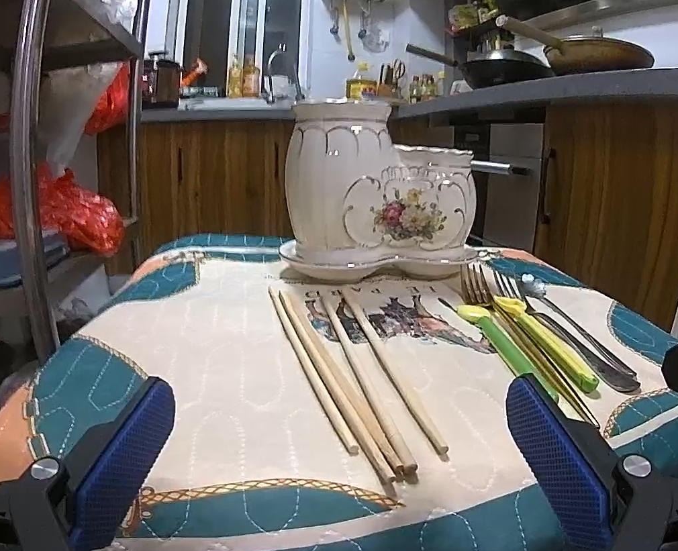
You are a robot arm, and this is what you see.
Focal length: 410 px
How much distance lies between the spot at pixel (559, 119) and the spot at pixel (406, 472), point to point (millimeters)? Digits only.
777
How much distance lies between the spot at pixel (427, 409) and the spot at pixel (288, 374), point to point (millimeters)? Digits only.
73
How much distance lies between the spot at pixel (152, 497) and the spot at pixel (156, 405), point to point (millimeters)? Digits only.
52
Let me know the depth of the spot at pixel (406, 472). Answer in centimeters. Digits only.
13.8
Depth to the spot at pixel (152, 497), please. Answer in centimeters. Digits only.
12.1
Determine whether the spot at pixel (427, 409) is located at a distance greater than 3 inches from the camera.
yes
